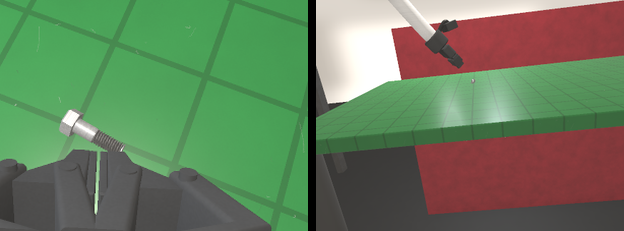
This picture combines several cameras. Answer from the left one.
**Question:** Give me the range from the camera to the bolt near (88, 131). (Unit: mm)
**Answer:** It's about 169 mm away.

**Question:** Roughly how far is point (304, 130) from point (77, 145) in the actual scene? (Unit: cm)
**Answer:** Around 12 cm, point to point.

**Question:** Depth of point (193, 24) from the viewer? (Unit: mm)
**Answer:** Roughly 213 mm.

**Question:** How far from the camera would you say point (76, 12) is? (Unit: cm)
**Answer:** Depth: 20 cm.

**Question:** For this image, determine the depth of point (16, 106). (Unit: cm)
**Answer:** 18 cm or so.

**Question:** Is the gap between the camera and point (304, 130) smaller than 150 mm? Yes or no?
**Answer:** No

